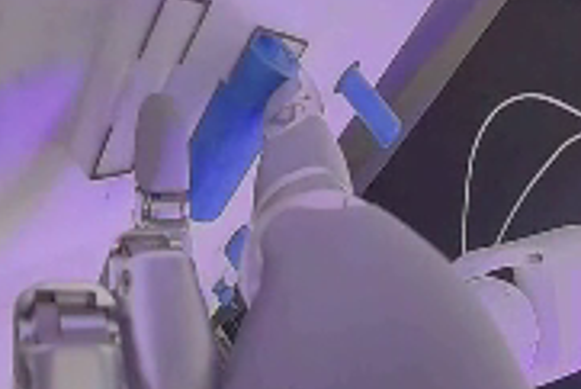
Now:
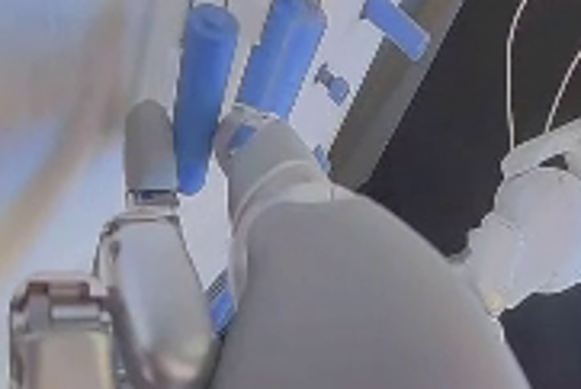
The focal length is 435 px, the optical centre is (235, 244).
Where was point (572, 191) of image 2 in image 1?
[517, 305]
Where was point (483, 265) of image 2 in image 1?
hidden
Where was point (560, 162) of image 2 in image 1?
[507, 274]
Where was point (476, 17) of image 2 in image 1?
[442, 122]
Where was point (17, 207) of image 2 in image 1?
out of view
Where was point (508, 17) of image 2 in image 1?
[475, 127]
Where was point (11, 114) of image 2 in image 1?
out of view
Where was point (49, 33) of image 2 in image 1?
out of view
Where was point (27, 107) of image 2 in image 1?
out of view
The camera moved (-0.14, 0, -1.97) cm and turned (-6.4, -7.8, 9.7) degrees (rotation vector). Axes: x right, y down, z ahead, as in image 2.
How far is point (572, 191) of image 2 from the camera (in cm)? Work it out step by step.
Same point in image 1: (517, 305)
Lens distortion: too large to triangulate
Depth by eye: about 30.4 cm
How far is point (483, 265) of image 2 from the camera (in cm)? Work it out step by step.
Same point in image 1: hidden, so can't triangulate
Depth by eye: about 32.9 cm
